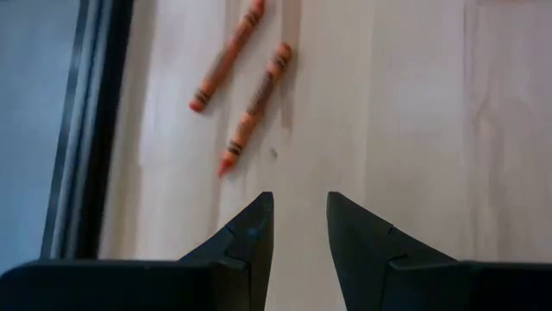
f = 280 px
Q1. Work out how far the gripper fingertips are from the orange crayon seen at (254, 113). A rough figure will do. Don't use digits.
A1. Eighty-three millimetres.

